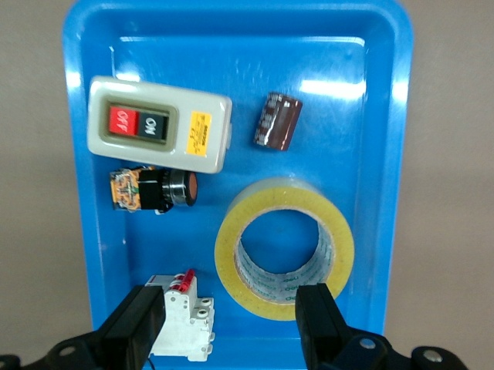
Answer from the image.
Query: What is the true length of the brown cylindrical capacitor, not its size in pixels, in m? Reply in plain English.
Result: Estimated 0.042 m.
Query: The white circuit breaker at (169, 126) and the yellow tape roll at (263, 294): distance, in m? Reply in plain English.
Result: Somewhere around 0.153 m.
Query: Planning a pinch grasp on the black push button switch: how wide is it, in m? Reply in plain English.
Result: Somewhere near 0.020 m.
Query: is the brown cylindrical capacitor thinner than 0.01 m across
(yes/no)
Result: No.
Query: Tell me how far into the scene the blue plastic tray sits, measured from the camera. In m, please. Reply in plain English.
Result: I'd say 0.249 m.
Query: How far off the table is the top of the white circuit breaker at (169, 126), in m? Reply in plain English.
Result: It reaches 0.056 m.
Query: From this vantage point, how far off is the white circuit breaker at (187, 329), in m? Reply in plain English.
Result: It's 0.262 m away.
